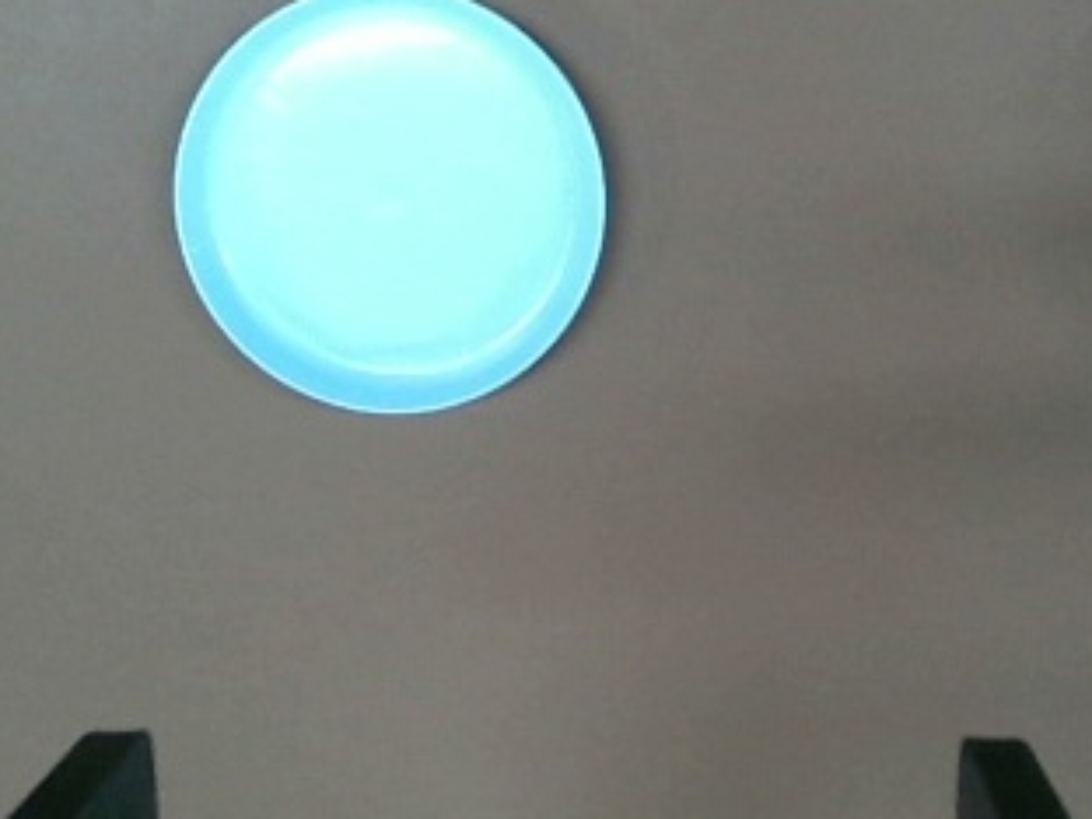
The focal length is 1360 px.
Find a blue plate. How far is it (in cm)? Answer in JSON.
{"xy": [393, 183], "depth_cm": 59.5}
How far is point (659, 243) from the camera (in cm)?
60.3
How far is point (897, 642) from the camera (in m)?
0.636
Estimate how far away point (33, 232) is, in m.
0.603
